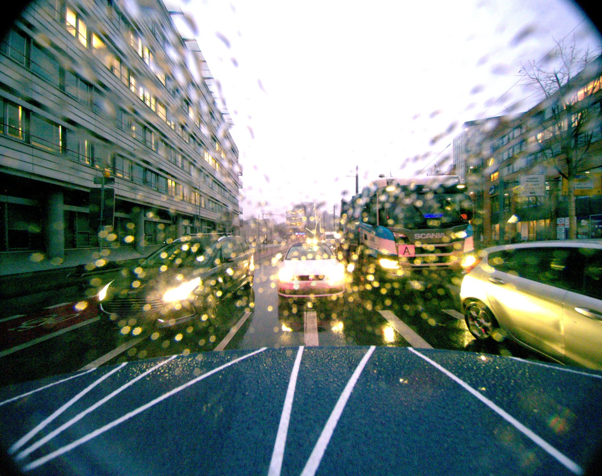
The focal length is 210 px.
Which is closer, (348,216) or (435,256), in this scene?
(435,256)

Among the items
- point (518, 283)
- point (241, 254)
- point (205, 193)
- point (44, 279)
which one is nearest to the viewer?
point (518, 283)

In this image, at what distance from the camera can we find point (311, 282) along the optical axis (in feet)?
16.5

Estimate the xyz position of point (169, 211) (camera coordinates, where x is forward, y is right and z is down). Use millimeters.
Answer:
(19819, -12435, -2733)

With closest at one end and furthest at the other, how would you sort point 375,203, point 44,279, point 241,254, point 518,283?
1. point 518,283
2. point 375,203
3. point 241,254
4. point 44,279

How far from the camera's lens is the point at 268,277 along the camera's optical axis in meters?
9.49

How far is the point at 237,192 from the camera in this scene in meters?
46.5

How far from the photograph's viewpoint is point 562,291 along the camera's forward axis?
8.87 feet

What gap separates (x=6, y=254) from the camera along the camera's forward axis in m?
9.28

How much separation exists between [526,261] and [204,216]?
2979cm

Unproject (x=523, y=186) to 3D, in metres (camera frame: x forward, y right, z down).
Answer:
(20.00, 20.96, -5.06)

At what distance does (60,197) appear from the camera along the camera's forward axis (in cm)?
1075

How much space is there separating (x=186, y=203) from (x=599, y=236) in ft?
167

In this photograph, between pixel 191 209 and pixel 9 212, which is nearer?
pixel 9 212

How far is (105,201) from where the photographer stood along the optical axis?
10.5m

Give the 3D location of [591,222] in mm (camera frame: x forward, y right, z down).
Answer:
(27992, 38324, -2341)

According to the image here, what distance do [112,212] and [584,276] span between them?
1488cm

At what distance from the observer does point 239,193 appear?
4820cm

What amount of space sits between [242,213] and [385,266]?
51.1 meters

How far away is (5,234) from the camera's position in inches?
363

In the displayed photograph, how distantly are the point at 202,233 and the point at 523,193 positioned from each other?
3556 centimetres

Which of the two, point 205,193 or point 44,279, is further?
point 205,193

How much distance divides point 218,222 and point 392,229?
3339cm
